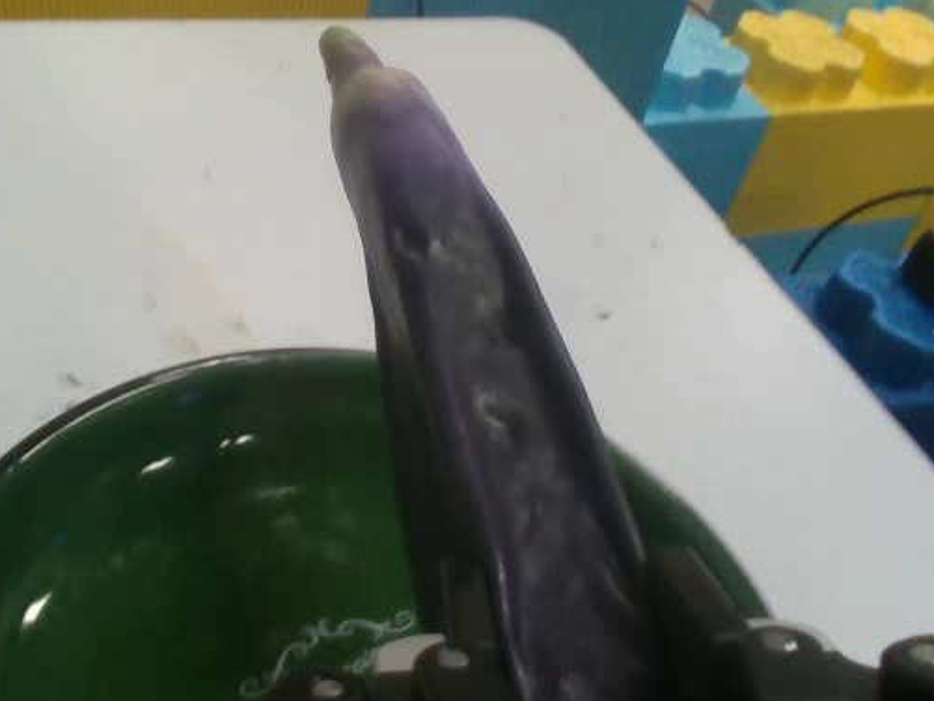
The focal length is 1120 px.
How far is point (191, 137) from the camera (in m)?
0.470
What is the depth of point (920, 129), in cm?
122.7
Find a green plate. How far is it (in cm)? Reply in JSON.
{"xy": [185, 543], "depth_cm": 31.5}
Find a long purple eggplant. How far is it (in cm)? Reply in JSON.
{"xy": [524, 549], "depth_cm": 17.8}
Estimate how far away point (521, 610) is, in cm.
17.4
